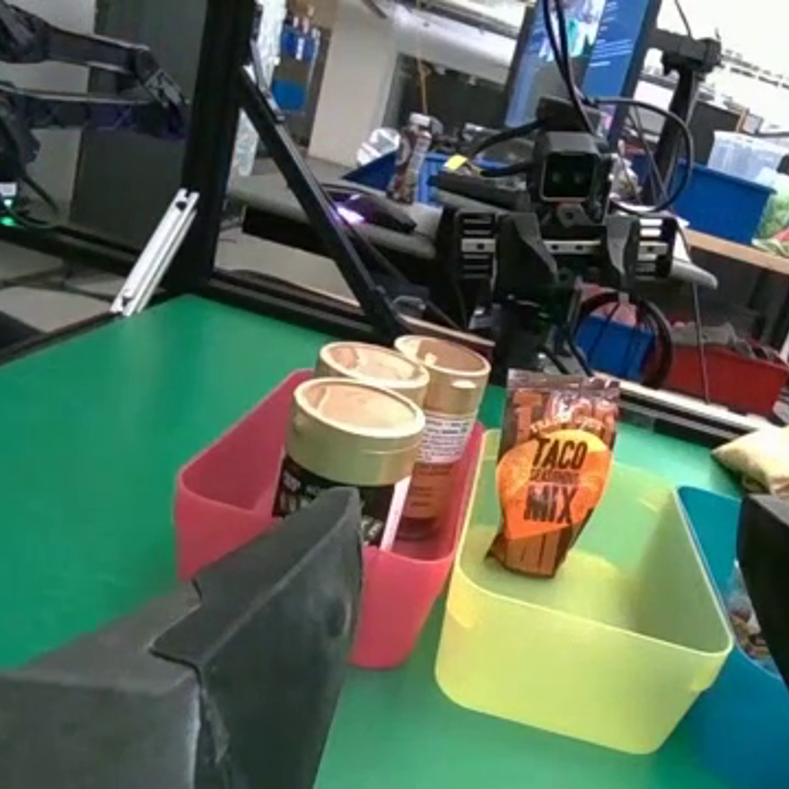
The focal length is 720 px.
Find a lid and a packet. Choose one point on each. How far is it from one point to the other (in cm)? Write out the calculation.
Lid: pixel (461, 369), depth ~ 44.4 cm
Packet: pixel (562, 406), depth ~ 38.6 cm
Offset across the image ~ 6.1 cm
Depth offset = 44.4 - 38.6 = 5.8 cm
Total distance = sqrt(offset across the image**2 + depth offset**2) = sqrt(6.1**2 + 5.8**2) = 8.4 cm
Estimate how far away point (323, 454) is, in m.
0.285
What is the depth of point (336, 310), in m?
0.753
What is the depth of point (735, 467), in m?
0.685
